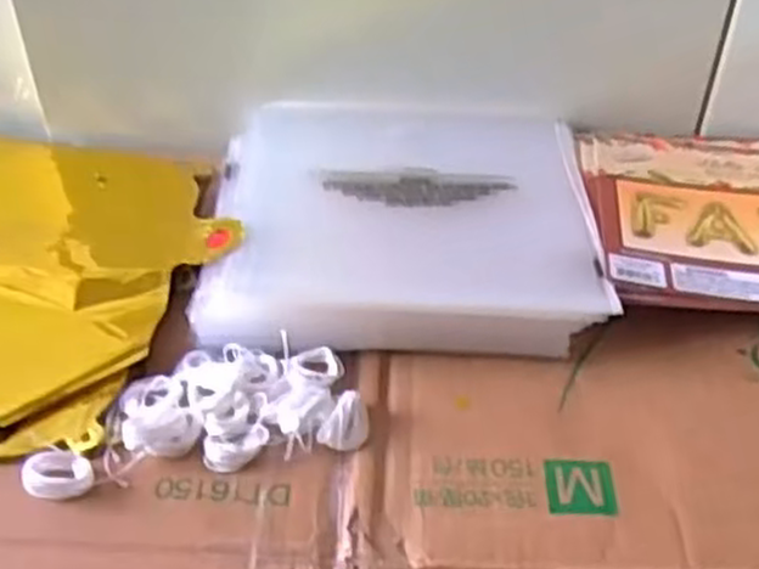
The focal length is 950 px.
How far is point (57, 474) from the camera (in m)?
0.436
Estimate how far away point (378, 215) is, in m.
0.568
